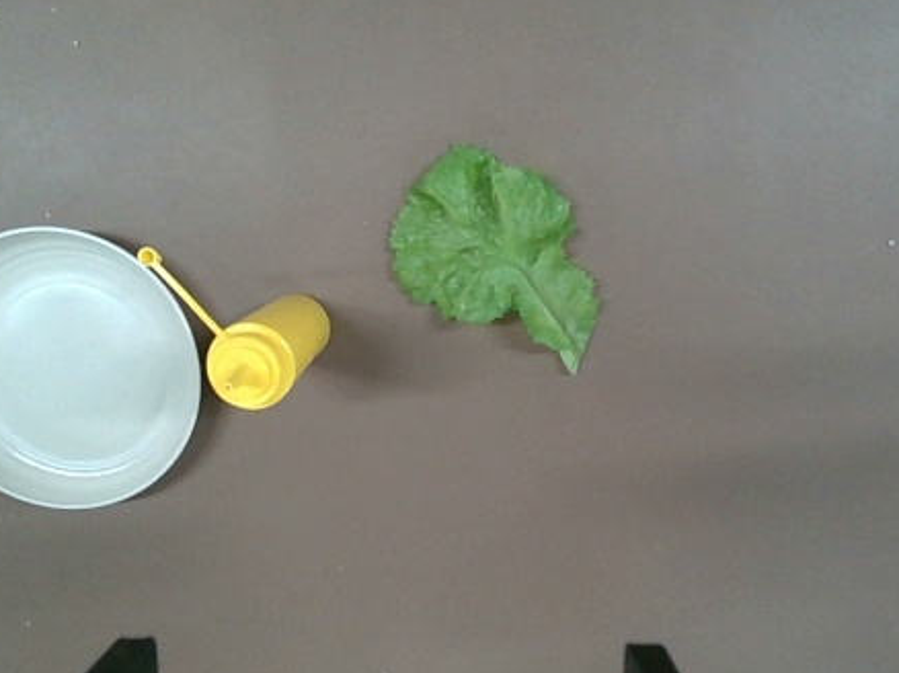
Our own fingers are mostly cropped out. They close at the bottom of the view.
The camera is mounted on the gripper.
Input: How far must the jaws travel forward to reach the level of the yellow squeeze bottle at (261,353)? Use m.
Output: 0.252 m
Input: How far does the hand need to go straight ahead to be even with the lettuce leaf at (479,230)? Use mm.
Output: 385 mm
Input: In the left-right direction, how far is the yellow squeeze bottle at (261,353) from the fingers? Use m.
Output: 0.084 m to the left
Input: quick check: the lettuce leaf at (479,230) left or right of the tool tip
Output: right
